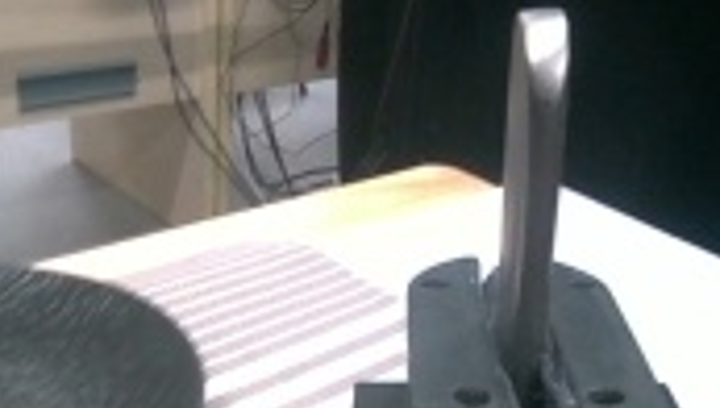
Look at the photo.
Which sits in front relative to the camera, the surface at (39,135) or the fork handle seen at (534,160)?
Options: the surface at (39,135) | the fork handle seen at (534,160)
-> the fork handle seen at (534,160)
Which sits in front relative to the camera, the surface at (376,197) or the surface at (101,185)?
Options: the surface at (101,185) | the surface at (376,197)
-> the surface at (376,197)
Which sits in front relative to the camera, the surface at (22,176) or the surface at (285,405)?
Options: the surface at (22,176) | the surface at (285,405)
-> the surface at (285,405)
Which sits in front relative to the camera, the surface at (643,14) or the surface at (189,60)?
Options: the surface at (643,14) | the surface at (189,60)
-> the surface at (643,14)
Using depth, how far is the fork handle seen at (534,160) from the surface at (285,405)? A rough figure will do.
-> 1 foot
